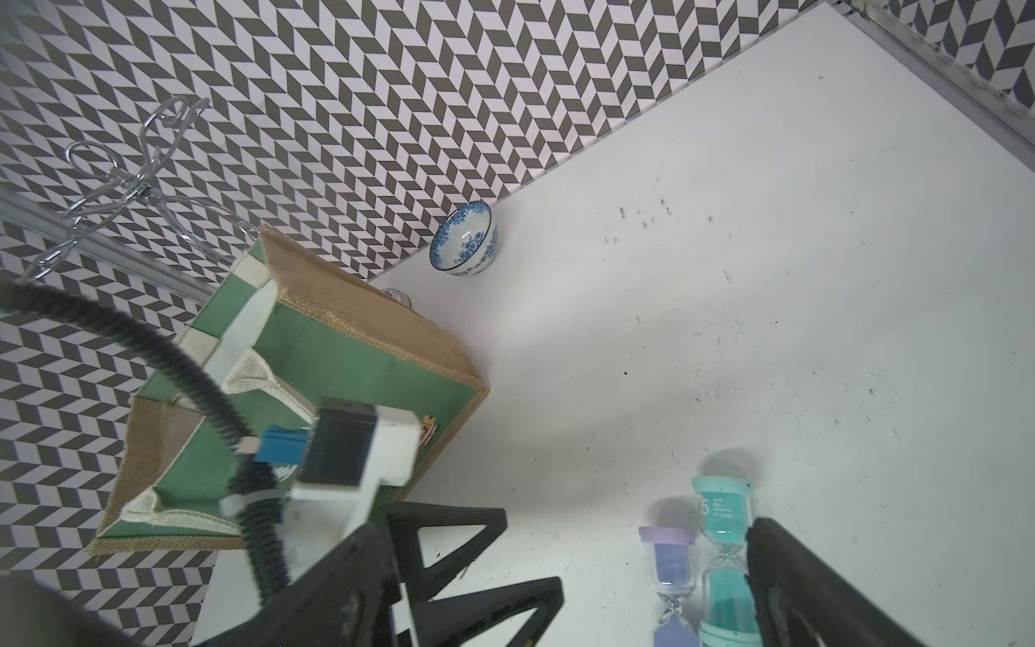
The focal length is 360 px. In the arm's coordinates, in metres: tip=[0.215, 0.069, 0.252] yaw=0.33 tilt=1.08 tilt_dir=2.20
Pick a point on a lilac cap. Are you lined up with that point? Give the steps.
Lilac cap: pixel (652, 533)
Going straight down, the gripper lands at: (698, 562)
Gap right in the image ~ -0.030 m
Gap up in the image ~ 0.019 m
Image right, in the arm's axes = (cos(yaw), sin(yaw)) = (cos(0.33), sin(0.33)) = (0.946, 0.324)
Image up, in the arm's axes = (-sin(yaw), cos(yaw)) = (-0.324, 0.946)
Move = gap right * image right + gap up * image up = -0.030 * (0.946, 0.324) + 0.019 * (-0.324, 0.946) = (-0.035, 0.008) m
New position = tip + move = (0.215, 0.069) + (-0.035, 0.008) = (0.180, 0.077) m
Distance to move = sqrt((-0.035)**2 + 0.008**2) = 0.036 m
Lined up (within 0.02 m)? 0.036 >= 0.02, so no
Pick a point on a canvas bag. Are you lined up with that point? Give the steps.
Canvas bag: pixel (296, 335)
Going straight down, the gripper lands at: (698, 562)
Gap right in the image ~ -0.261 m
Gap up in the image ~ 0.150 m
Image right, in the arm's axes = (cos(yaw), sin(yaw)) = (cos(0.33), sin(0.33)) = (0.946, 0.324)
Image up, in the arm's axes = (-sin(yaw), cos(yaw)) = (-0.324, 0.946)
Move = gap right * image right + gap up * image up = -0.261 * (0.946, 0.324) + 0.150 * (-0.324, 0.946) = (-0.296, 0.057) m
New position = tip + move = (0.215, 0.069) + (-0.296, 0.057) = (-0.081, 0.126) m
Distance to move = sqrt((-0.296)**2 + 0.057**2) = 0.301 m
Lined up (within 0.02 m)? 0.301 >= 0.02, so no
